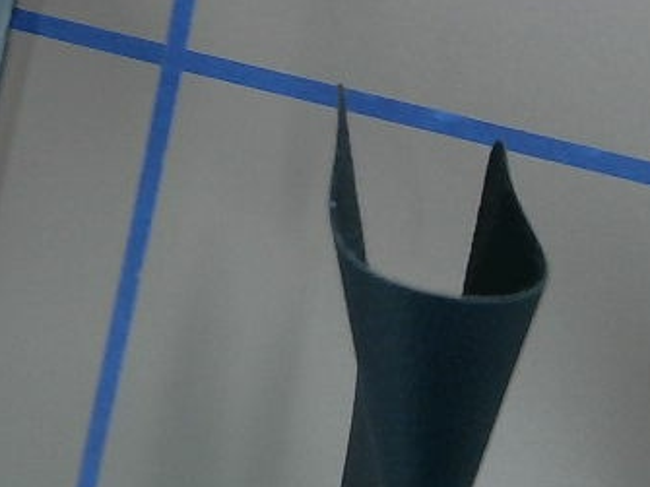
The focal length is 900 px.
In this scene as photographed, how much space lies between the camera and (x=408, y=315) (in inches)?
4.73

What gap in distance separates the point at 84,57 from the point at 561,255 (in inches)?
9.46

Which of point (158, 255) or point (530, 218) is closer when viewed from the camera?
point (530, 218)

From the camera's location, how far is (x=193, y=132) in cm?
41.9

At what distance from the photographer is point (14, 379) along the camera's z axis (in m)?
0.461

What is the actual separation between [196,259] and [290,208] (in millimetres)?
52

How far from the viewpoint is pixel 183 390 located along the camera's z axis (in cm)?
45.0

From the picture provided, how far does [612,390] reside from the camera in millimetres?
421

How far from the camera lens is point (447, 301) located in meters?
0.116

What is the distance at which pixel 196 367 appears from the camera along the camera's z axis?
0.446 meters

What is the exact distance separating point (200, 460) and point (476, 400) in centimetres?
35.0

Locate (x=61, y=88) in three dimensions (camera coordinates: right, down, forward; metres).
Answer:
(-0.125, -0.074, 0.422)

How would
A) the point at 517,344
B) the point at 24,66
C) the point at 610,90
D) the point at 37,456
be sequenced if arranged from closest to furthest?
the point at 517,344
the point at 610,90
the point at 24,66
the point at 37,456

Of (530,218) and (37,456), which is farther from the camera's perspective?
(37,456)

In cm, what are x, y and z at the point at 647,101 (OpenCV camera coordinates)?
(14.2, -6.2, 38.8)

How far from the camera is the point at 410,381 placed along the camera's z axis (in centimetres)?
12.7

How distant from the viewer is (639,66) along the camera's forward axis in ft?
1.262

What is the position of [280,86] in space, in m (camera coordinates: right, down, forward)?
(-0.021, -0.072, 0.408)

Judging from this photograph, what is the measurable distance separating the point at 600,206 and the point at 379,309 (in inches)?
11.91

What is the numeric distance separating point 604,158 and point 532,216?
4.1 cm

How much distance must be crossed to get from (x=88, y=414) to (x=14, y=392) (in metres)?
0.039

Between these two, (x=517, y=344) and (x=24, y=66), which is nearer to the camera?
(x=517, y=344)

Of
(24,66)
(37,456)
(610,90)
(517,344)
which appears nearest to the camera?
(517,344)
